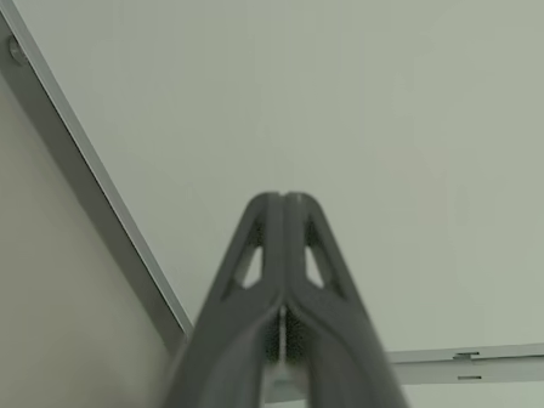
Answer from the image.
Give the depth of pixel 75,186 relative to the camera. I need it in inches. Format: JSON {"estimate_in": 32.1}
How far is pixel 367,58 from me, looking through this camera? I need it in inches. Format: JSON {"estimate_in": 23.4}
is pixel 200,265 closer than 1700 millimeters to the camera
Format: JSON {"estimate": true}
